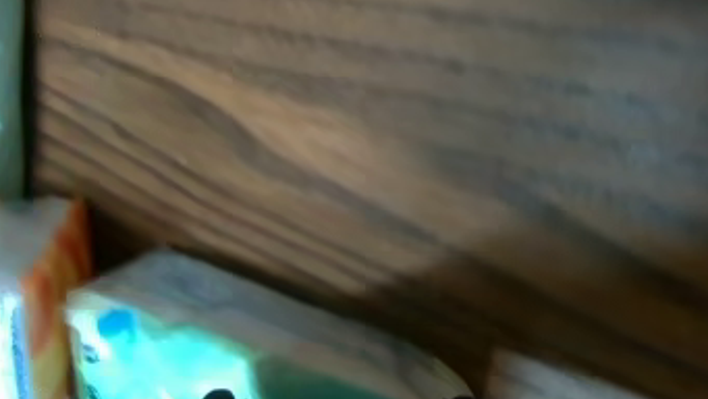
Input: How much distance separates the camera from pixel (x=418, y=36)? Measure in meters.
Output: 0.106 m or so.
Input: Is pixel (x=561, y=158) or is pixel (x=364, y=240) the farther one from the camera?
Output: Pixel (x=364, y=240) is the more distant one.
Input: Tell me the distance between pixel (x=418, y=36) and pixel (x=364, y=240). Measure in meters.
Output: My estimate is 0.037 m.
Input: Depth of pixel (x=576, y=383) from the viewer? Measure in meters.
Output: I'd estimate 0.105 m.
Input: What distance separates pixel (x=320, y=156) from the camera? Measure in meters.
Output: The camera is 0.121 m from pixel (x=320, y=156).
